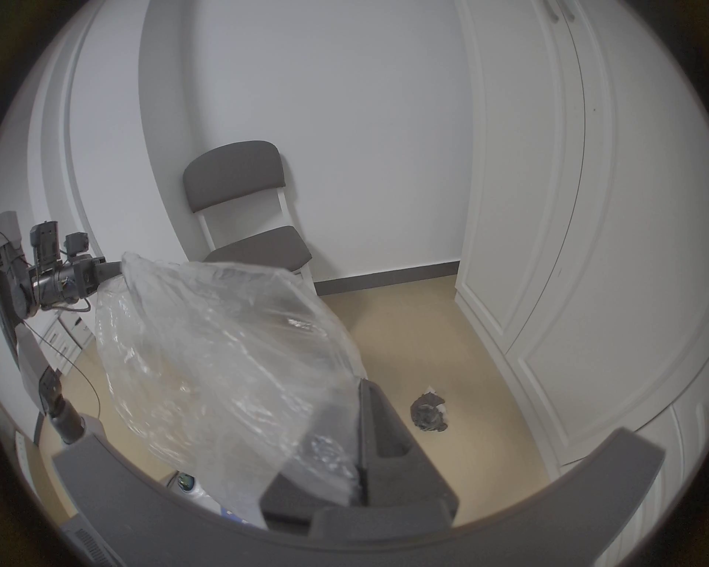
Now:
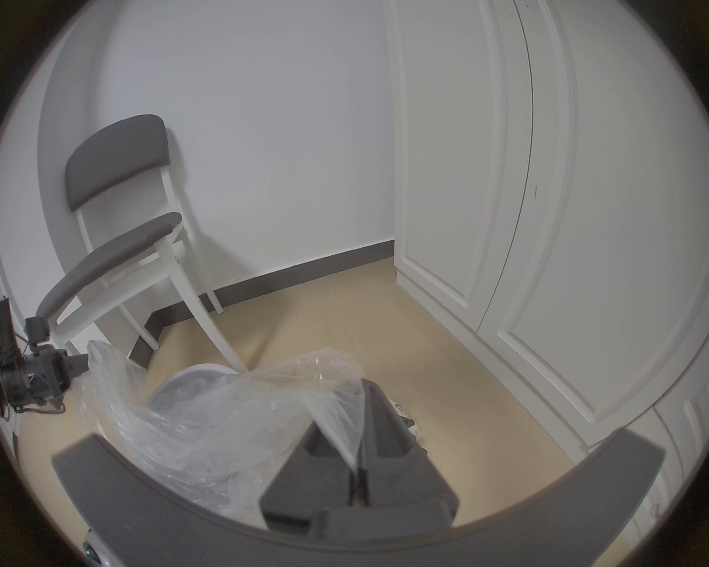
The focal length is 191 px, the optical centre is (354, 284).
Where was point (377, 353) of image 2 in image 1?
[429, 354]
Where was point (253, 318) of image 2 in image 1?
[337, 310]
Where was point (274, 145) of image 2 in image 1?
[370, 178]
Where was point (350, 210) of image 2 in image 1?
[426, 234]
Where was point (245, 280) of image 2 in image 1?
[333, 279]
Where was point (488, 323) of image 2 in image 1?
[514, 351]
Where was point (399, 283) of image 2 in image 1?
[456, 301]
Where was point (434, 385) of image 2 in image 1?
[464, 386]
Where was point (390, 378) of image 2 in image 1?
[435, 374]
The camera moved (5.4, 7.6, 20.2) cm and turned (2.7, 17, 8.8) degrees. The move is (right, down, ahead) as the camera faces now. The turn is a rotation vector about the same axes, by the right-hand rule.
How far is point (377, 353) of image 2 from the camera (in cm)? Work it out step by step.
In image 1: (429, 354)
Lens distortion: small
With the camera's turn undone = (429, 354) rotated by (-2.7, -17, -8.8) degrees = (379, 351)
Disparity in x = 379 - 377 = 2 px, too small to triangulate
Estimated depth: about 52.1 cm
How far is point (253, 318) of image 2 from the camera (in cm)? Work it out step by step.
In image 1: (337, 310)
Lens distortion: too large to triangulate
Estimated depth: about 67.0 cm
